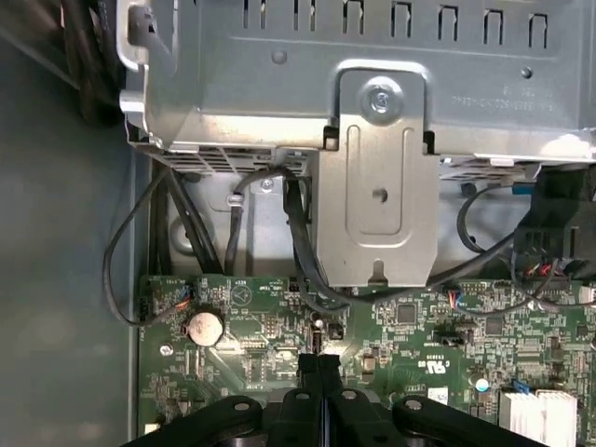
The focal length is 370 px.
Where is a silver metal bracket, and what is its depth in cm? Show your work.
Position in the image: (375, 219)
Opposite edges: (376, 71), (376, 281)
Size in the image = 281 - 71 = 210 px
True size ≈ 8.2 cm
Distance from the camera = focal length * true size / size in the image = 370 * 8.2 / 210 = 14.4 cm
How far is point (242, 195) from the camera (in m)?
0.233
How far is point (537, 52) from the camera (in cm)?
14.8
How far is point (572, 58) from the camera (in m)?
0.149
